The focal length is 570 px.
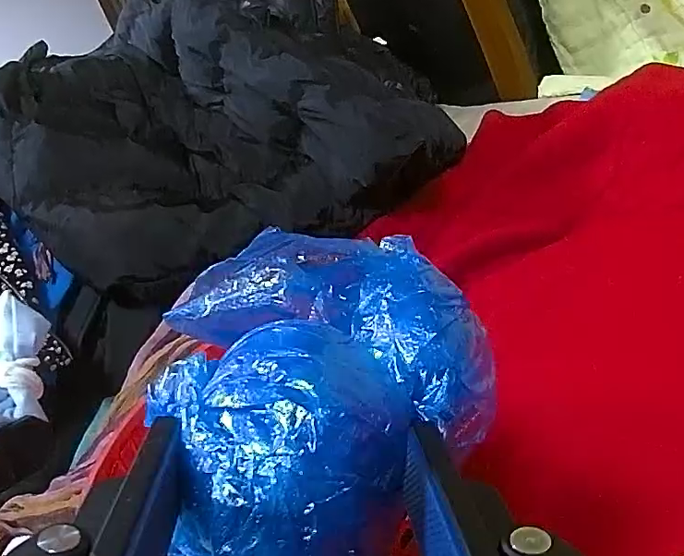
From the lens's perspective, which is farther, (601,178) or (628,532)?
(601,178)

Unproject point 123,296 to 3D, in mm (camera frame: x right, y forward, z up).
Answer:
(-235, 579, -21)

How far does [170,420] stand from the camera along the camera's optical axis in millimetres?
117

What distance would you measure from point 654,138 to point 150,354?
2.060 ft

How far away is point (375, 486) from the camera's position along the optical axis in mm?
116

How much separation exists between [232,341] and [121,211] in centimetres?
48.0

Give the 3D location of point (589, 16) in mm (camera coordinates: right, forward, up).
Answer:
(496, 955, 508)

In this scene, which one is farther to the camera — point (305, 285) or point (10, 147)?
point (10, 147)

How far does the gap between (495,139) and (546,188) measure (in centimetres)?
18.0

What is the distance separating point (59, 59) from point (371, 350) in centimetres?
94.2

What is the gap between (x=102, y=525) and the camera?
0.270ft

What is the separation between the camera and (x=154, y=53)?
817mm

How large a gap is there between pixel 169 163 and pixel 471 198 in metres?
0.377

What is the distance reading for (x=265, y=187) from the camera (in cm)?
67.0

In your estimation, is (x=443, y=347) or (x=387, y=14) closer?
(x=443, y=347)

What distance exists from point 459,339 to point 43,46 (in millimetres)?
998

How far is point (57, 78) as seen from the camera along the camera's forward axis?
719 millimetres

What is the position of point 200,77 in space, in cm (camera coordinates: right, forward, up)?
(-19.2, 73.8, 28.0)

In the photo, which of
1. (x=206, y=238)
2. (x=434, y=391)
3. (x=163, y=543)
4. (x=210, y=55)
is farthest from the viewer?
(x=210, y=55)

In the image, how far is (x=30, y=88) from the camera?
655 millimetres

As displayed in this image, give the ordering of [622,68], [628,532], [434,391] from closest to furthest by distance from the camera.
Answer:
[434,391] < [628,532] < [622,68]

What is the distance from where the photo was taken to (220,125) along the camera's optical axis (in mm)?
757

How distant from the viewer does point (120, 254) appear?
0.555m
